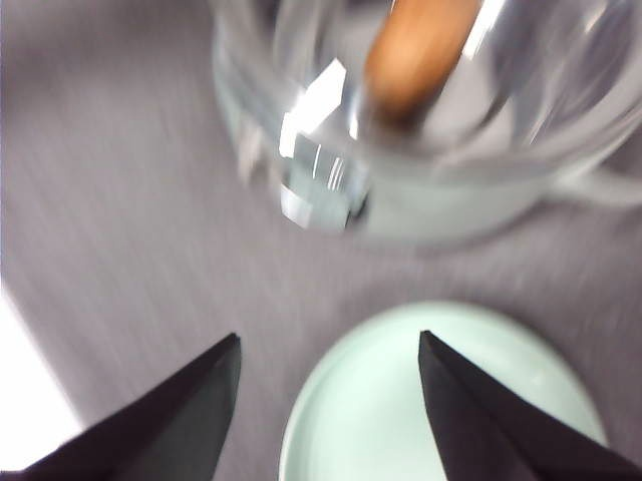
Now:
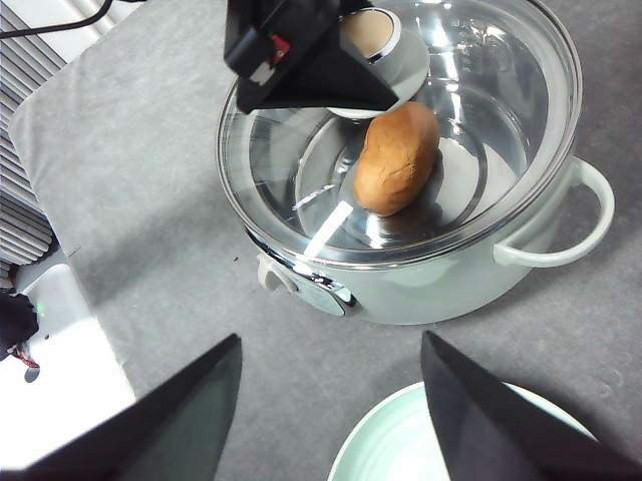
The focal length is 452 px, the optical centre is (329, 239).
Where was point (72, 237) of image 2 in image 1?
out of view
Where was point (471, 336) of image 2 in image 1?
[451, 265]
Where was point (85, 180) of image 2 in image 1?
out of view
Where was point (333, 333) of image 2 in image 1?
[296, 243]
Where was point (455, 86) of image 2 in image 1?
out of view
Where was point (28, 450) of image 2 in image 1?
out of view
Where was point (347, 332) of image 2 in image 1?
[313, 244]
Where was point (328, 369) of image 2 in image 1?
[287, 283]
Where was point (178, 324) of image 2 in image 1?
[78, 202]
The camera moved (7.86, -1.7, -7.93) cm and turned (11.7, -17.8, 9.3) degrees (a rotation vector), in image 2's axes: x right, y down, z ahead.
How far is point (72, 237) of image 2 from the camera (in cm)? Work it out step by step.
Same point in image 1: out of view, so can't triangulate
Depth by eye ≈ 53.5 cm
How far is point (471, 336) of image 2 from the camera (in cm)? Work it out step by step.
Same point in image 1: (451, 265)
Lens distortion: small
Corrected for the turn = (451, 265) rotated by (-11.7, 17.8, -9.3) degrees = (640, 335)
Disparity in x = 640 - 471 = 169 px
Pixels from centre = 640 - 329 = 311 px
Depth = (focal length * move right - pixels from centre * move ahead) / disparity = (452 * 7.86 - 311 * (-7.93)) / 169 = (3552.72 - (-2466.23)) / 169 = 6018.95 / 169 = 35.6 cm
